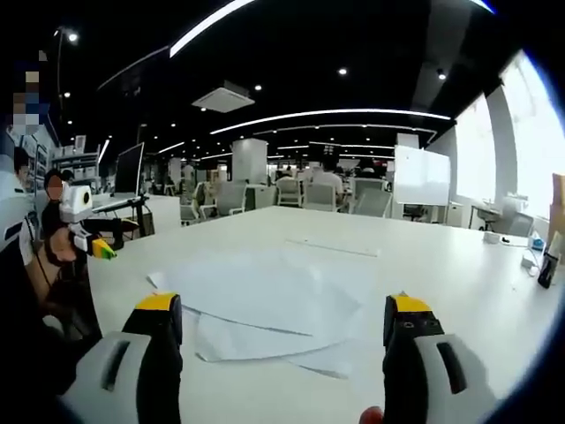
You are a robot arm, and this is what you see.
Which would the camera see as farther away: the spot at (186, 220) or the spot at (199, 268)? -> The spot at (186, 220).
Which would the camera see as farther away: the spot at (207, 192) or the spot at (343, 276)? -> The spot at (207, 192).
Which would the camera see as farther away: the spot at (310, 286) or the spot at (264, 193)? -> The spot at (264, 193).
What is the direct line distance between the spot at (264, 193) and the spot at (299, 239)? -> 129.6 inches.
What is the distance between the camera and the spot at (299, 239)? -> 24.3 inches.
